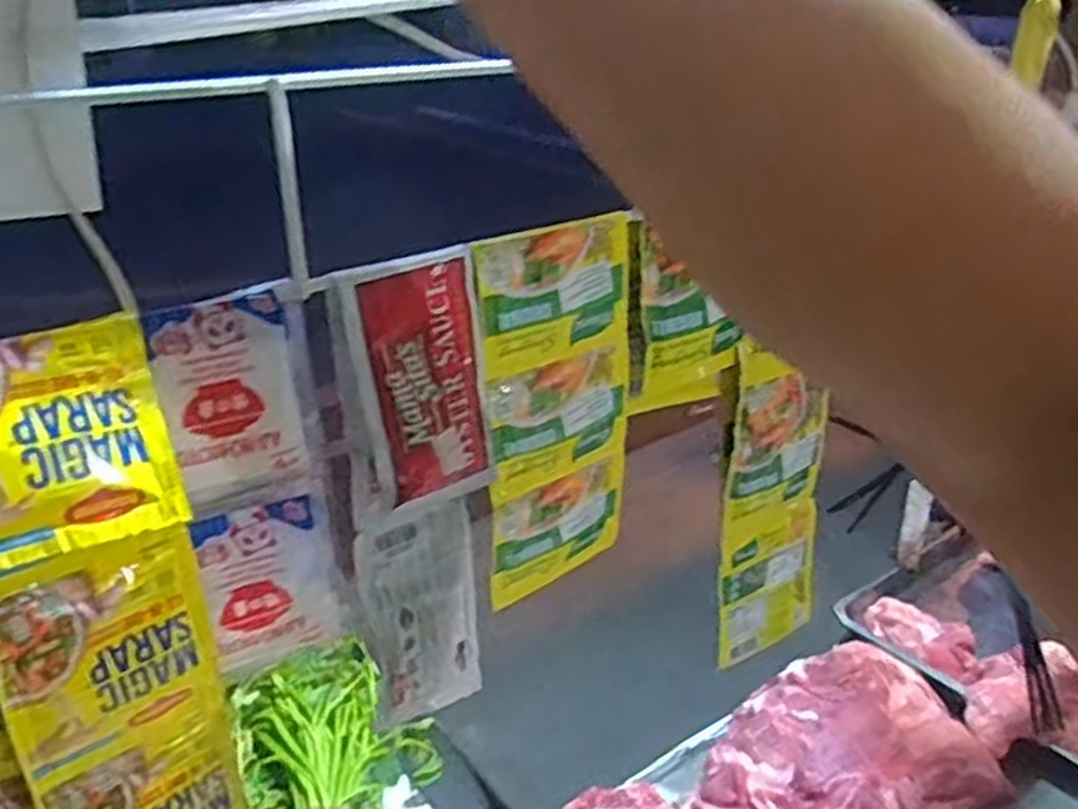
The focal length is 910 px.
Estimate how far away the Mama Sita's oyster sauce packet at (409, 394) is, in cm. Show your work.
Edges: (396, 265), (426, 502)
Actual size ≈ 10.2 cm
Size in pixels = √((426 - 396)² + (502 - 265)²) = 239 px
Distance from the camera = focal length · actual size / size in pixels = 910 · 10.2 / 239 = 38.8 cm
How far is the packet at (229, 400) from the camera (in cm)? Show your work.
Edges: (213, 299), (261, 488)
Actual size ≈ 7.2 cm
Size in pixels = √((261 - 213)² + (488 - 299)²) = 195 px
Distance from the camera = focal length · actual size / size in pixels = 910 · 7.2 / 195 = 33.6 cm
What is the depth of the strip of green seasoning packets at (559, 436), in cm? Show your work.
Edges: (542, 228), (562, 577)
Actual size ≈ 17.3 cm
Size in pixels = √((562 - 542)² + (577 - 228)²) = 350 px
Distance from the camera = focal length · actual size / size in pixels = 910 · 17.3 / 350 = 45.0 cm
